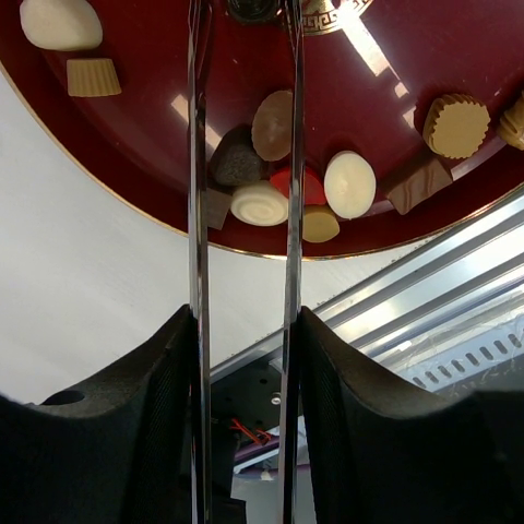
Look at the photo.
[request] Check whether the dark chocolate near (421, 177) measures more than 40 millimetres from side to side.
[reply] no
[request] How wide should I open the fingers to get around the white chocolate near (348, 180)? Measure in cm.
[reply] Around 2.7 centimetres, I'd say.
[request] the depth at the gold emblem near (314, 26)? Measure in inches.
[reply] Its depth is about 7.9 inches.
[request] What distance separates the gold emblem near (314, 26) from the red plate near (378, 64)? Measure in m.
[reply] The distance is about 0.036 metres.
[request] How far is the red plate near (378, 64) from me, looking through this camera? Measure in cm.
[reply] The red plate near (378, 64) sits about 20.8 centimetres away.
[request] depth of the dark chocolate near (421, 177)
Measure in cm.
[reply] I'd say 22.6 centimetres.
